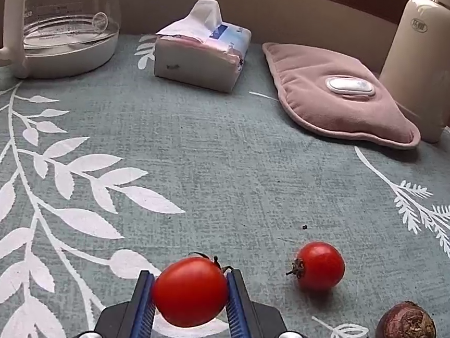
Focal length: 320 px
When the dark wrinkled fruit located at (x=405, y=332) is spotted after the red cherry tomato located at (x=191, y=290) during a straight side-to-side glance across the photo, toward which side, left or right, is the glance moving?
right
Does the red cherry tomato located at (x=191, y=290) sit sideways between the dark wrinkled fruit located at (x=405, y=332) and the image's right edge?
no
